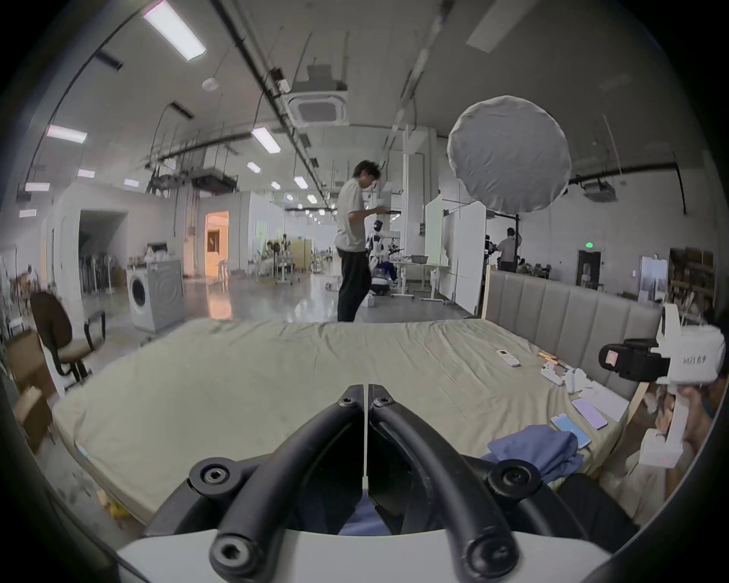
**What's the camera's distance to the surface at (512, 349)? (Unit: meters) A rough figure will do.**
0.88 meters from the camera.

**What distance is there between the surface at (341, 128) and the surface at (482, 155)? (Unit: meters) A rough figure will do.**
About 6.56 meters apart.

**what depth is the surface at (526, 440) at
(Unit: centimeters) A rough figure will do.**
It's roughly 35 centimeters from the lens.

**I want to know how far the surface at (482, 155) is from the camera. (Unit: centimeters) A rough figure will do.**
Around 108 centimeters.

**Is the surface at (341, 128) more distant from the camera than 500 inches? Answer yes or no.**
no

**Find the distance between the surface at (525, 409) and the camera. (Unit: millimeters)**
474 millimeters from the camera.

